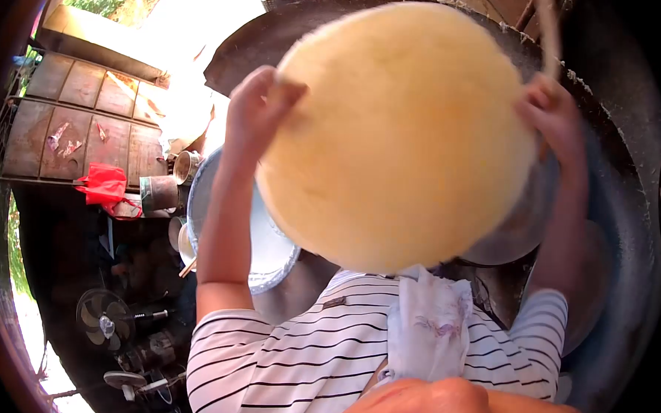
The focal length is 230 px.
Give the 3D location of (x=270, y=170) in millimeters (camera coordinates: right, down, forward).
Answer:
(-77, -47, 285)

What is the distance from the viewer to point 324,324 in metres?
0.232

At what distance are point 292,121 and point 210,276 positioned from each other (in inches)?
9.30

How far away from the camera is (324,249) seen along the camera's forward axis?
0.338 meters

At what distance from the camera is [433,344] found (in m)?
0.166

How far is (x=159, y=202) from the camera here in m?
1.435

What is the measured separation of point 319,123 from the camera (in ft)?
0.791

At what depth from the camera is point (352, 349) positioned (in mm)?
195

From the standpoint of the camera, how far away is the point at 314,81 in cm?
21.1

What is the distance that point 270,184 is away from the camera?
0.967 ft

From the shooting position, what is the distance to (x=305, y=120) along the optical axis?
0.241m

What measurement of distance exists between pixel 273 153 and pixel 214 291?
0.666 ft

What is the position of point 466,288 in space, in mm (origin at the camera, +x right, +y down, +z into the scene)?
(181, 109, 250)

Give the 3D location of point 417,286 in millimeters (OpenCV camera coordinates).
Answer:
(101, 93, 240)
